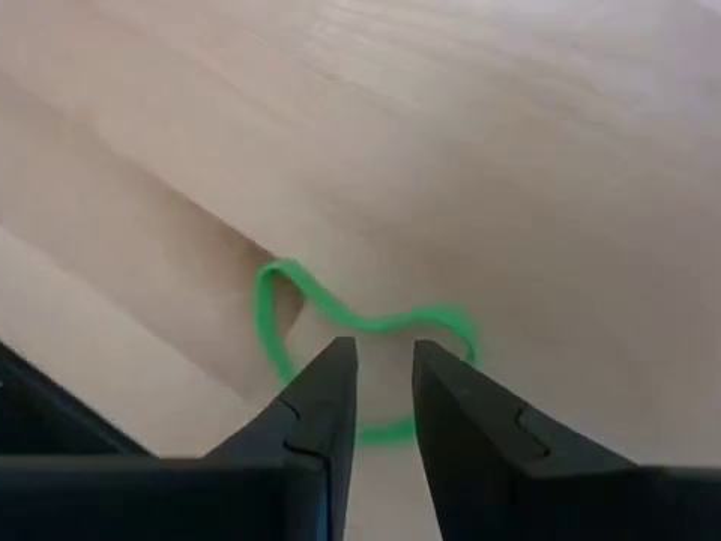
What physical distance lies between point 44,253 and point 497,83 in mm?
150

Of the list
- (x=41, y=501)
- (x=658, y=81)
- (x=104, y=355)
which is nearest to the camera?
(x=41, y=501)

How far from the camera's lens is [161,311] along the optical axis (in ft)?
0.501

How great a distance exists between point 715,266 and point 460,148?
0.200ft

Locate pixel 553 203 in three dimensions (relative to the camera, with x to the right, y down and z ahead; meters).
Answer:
(0.044, -0.015, 0.113)

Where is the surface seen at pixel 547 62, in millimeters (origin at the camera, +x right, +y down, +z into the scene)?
(40, -44, 105)

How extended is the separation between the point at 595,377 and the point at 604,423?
13 millimetres

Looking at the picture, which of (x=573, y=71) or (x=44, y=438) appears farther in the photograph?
(x=44, y=438)

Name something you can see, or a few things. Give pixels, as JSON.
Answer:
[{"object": "green rubber band", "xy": [295, 293]}]

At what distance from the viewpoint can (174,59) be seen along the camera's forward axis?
0.418 feet

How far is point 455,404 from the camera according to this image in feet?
0.255

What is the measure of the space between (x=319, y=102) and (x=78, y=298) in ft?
0.350

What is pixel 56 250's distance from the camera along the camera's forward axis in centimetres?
15.7

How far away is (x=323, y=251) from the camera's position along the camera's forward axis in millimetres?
132

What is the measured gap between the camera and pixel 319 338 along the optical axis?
14.0 cm

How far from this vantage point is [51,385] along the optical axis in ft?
0.584

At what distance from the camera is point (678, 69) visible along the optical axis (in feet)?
0.327

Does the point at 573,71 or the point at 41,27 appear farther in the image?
the point at 41,27
